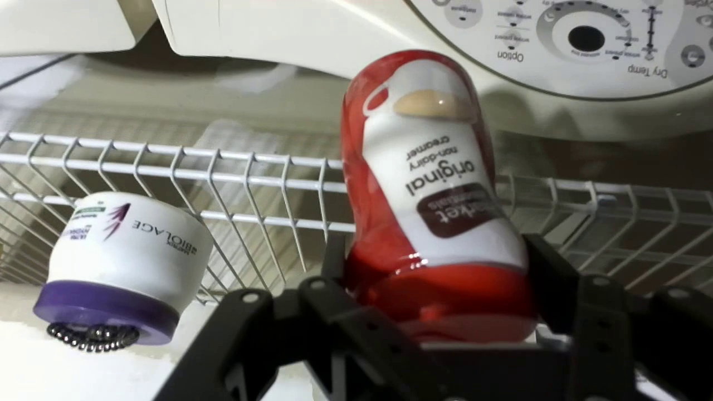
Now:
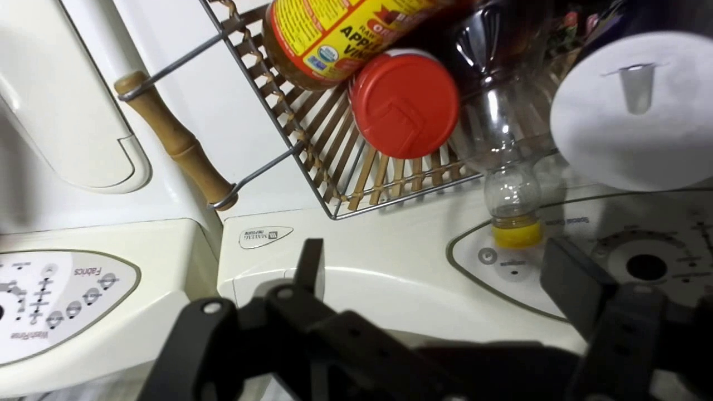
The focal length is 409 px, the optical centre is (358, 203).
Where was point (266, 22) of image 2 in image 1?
out of view
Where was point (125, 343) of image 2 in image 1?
[33, 15]
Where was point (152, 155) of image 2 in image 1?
out of view
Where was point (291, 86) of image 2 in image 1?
out of view
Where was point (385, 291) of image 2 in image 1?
[328, 17]
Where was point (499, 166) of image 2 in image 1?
out of view
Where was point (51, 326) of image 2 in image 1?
out of view
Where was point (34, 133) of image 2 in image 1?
out of view
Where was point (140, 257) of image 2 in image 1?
out of view
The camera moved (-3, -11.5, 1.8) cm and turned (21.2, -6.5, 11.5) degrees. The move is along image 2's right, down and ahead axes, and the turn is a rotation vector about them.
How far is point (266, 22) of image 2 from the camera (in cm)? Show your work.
In image 1: out of view, so can't triangulate
Depth ≈ 26.5 cm
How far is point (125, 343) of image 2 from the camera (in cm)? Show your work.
In image 1: (33, 15)
Lens distortion: small
Without the rotation = (33, 15) rotated by (-21.2, 6.5, -11.5) degrees = (107, 238)
Parallax in y = 238 - 343 = -105 px
Pixels from centre = 238 - 203 = 35 px
Depth = (focal length · move down - pixels from centre · move ahead) / parallax = (409 · (-11.5) - 35 · 1.8) / (-105) = (-4703.5 - 63) / (-105) = -4766.5 / (-105) = 45.4 cm
